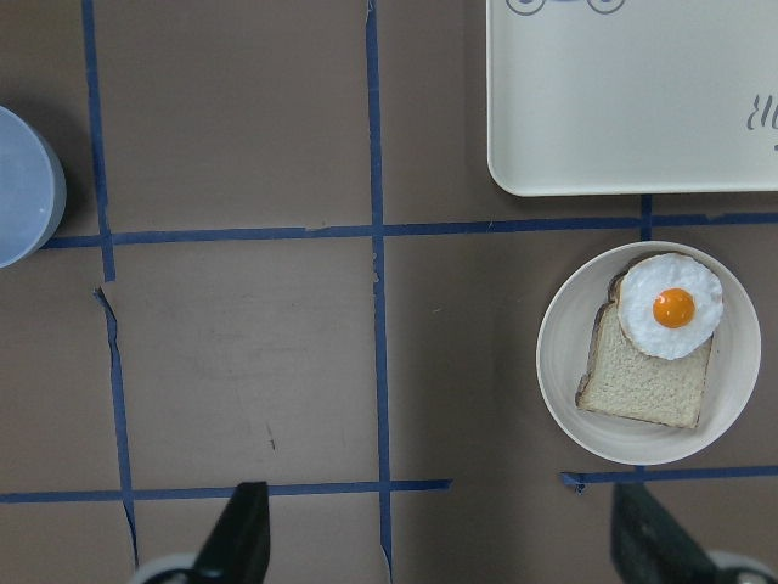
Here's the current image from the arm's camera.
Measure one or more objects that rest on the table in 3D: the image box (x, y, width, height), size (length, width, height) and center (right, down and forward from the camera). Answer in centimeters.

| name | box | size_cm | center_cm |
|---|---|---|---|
| white plate | [536, 241, 225, 224] | [19.9, 19.4, 2.3] | [23.2, 5.5, 50.7] |

